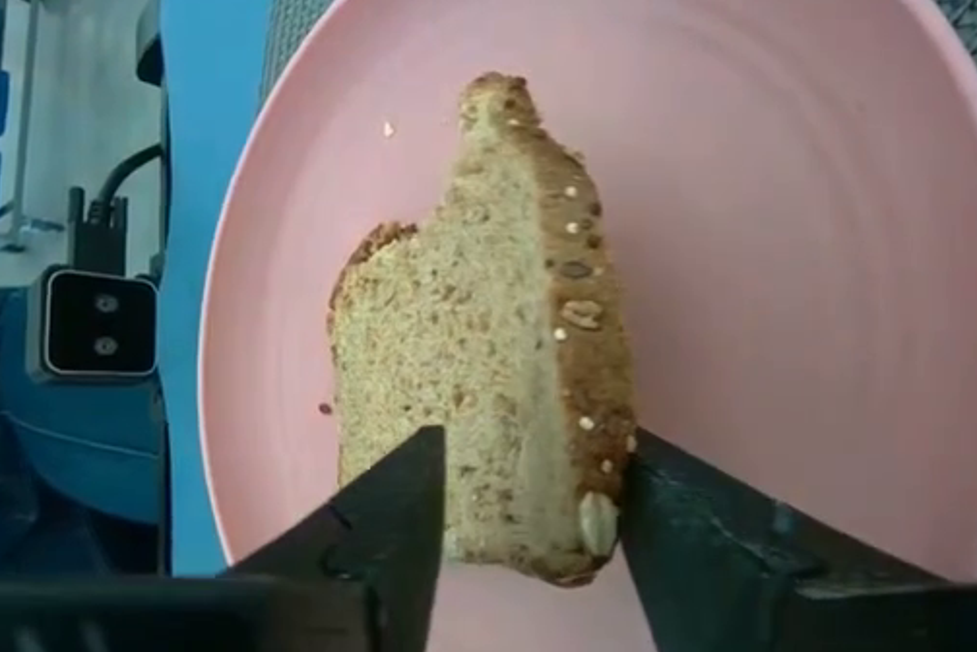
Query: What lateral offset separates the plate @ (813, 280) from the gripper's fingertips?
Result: The left-right offset of the plate @ (813, 280) with respect to the end effector is 5.0 cm to the right.
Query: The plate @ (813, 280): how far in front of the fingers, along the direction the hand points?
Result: Projected onto the approach axis, the distance from the fingertips to the plate @ (813, 280) comes to 1.0 cm.
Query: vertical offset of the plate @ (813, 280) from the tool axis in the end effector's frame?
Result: The vertical component of the plate @ (813, 280)'s offset from the gripper axis, in the wrist image, is 2.8 cm up.
